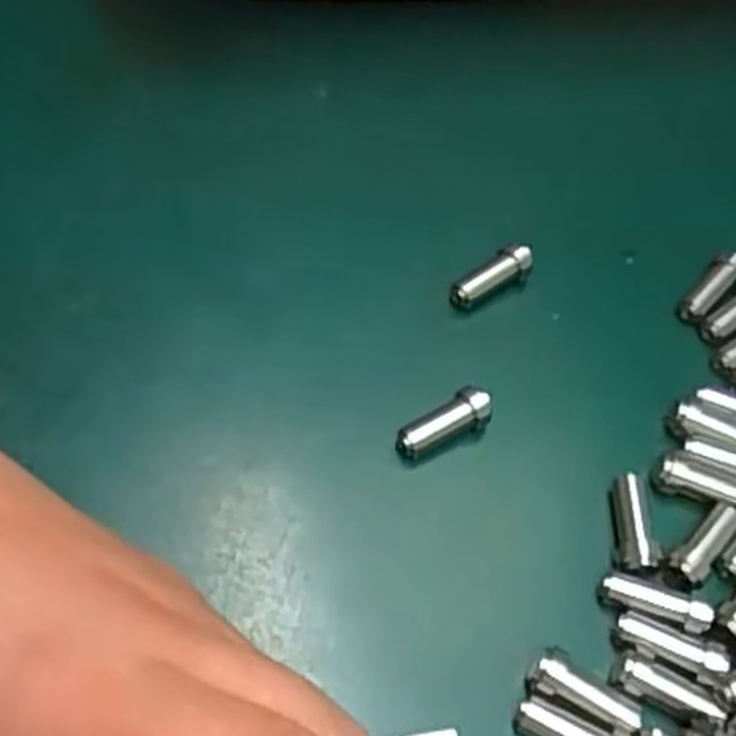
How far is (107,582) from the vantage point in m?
0.189

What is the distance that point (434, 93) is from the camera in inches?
14.68

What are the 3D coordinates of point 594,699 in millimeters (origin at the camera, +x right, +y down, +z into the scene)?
(53, 77, 248)

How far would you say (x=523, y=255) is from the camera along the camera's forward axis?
1.030ft

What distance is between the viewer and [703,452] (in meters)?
0.287

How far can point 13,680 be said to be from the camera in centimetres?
17.4

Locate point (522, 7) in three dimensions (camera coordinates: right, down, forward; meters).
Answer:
(0.060, -0.141, 0.397)

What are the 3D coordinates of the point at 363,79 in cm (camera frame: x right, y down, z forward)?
(-0.2, -10.6, 37.6)

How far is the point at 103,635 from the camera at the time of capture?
0.181m

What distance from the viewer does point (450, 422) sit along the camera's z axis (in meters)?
0.283

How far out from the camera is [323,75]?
1.221ft

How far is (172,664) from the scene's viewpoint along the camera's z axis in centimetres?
18.1
